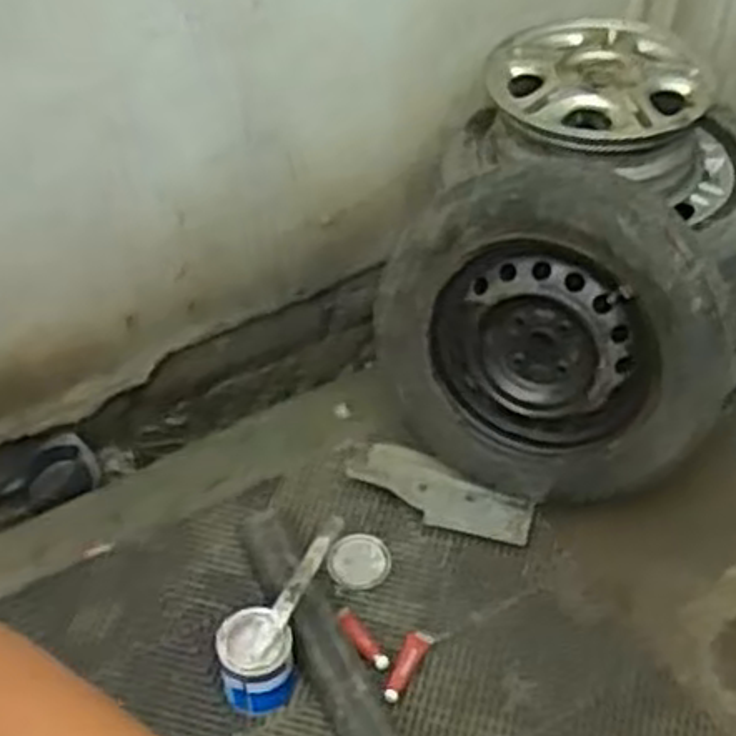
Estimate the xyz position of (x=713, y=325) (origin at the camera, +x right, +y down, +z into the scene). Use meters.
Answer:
(0.490, -0.060, 1.633)

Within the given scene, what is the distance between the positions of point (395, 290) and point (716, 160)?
1.986 feet

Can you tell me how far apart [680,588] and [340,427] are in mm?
634

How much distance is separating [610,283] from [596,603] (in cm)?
49.9

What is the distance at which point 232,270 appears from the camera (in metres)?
2.083

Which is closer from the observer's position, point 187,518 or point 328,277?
point 187,518

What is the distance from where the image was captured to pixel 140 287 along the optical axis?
6.492 feet

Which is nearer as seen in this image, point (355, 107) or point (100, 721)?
point (100, 721)

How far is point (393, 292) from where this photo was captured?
72.82 inches

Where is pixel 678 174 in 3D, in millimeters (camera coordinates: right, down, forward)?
(505, -315, 1869)

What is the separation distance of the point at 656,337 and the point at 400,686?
2.078 ft

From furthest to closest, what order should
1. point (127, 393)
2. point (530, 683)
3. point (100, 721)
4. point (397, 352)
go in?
point (127, 393)
point (397, 352)
point (530, 683)
point (100, 721)

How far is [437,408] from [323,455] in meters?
0.226

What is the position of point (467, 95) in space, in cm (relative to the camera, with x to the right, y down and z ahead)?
(17.8, -48.8, 206.8)

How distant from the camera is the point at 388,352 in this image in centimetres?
190.5

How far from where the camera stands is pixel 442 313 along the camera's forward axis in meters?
1.830

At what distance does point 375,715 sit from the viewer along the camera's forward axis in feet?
5.338

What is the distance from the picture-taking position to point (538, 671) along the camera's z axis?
1.727 meters

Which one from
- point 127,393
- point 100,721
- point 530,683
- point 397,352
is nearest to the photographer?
point 100,721

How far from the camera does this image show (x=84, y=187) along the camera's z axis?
179.0cm

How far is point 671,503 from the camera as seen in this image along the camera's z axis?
75.36 inches

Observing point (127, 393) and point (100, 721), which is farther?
point (127, 393)

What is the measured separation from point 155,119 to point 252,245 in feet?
1.165
